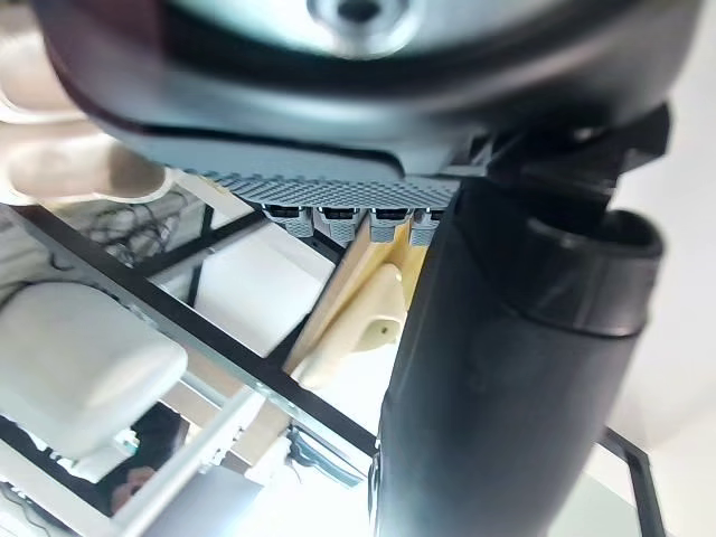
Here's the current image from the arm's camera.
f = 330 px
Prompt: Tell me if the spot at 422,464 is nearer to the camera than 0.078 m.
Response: Yes.

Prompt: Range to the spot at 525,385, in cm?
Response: 4.8 cm.

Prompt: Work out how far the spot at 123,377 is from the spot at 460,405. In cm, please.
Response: 111.3 cm.

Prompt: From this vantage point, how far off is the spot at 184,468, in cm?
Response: 85.7 cm.

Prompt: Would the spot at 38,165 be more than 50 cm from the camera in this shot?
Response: No.

